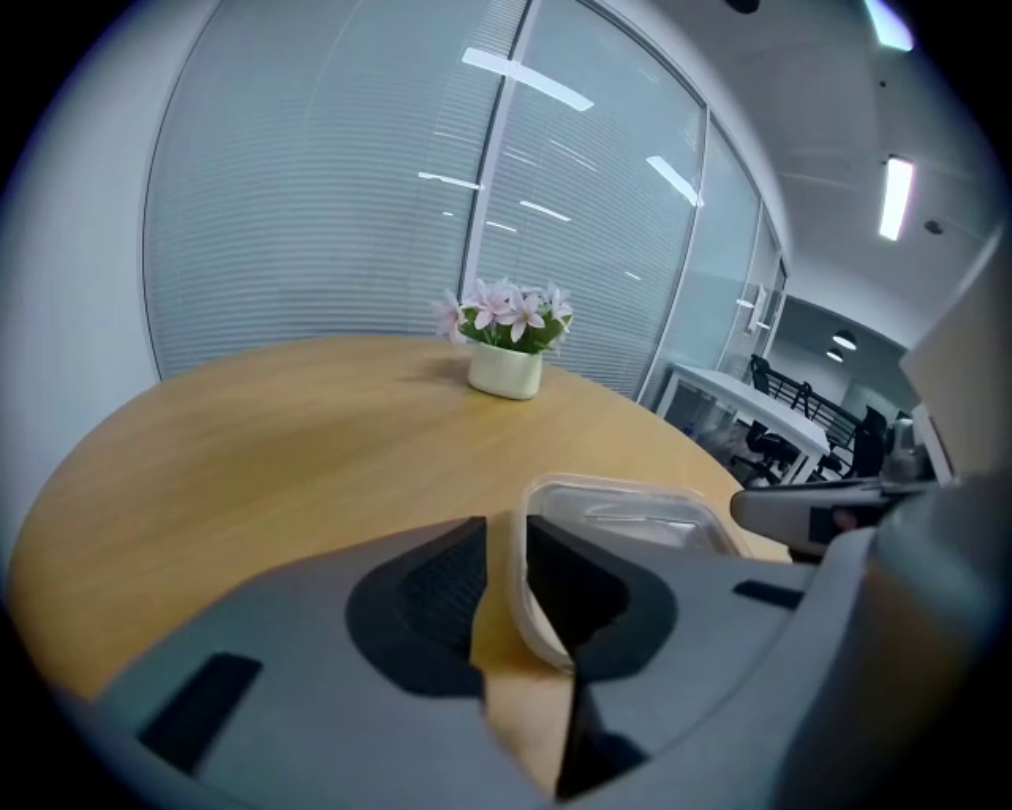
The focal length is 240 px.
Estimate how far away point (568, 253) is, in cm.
74.5
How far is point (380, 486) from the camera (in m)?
0.180
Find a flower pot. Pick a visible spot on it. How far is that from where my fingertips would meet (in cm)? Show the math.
Where the fingertips would meet: pixel (523, 517), depth ≈ 11.0 cm
Flower pot: pixel (500, 372), depth ≈ 37.1 cm
Ahead = object depth − fingertip depth = 37.1 − 11.0 = 26.1 cm
Right of the fingertips ≈ -1.9 cm
Down from the fingertips ≈ -10.8 cm
Straight-line distance = √(ahead² + right² + down²) = √(26.1² + (-1.9)² + (-10.8)²) = 28.3 cm
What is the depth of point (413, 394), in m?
0.334
